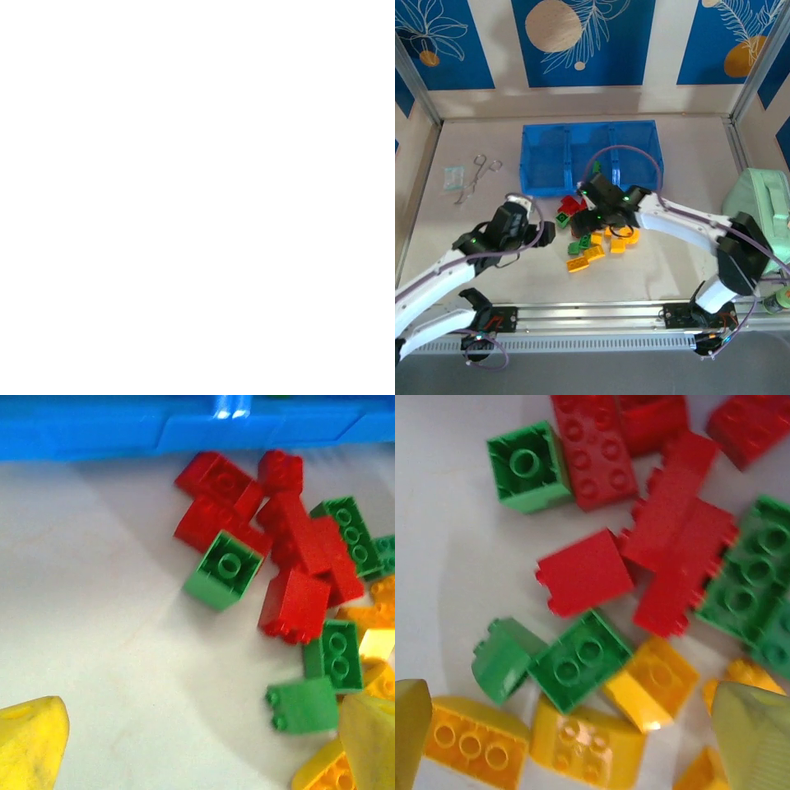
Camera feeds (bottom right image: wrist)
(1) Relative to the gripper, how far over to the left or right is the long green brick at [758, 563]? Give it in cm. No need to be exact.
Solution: 9 right
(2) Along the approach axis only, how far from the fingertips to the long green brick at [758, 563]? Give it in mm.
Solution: 82
